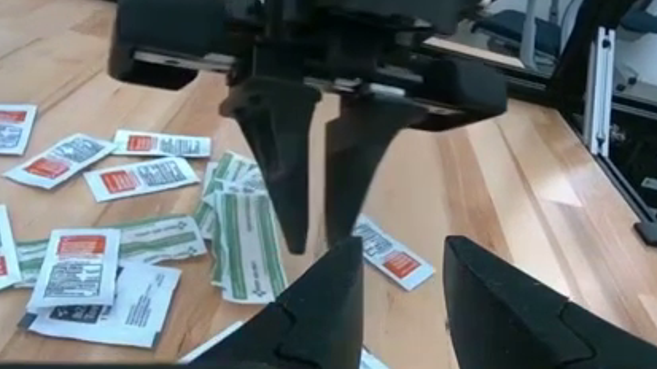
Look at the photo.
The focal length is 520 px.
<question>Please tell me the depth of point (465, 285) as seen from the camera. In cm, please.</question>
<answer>About 8.9 cm</answer>
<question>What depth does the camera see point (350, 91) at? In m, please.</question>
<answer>About 0.237 m</answer>
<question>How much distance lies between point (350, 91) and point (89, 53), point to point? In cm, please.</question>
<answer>About 32.9 cm</answer>
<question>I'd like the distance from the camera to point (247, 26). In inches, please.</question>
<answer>About 8.7 in</answer>
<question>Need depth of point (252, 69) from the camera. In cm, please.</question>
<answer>About 22.1 cm</answer>
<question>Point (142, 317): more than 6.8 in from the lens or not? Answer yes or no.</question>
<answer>Yes</answer>
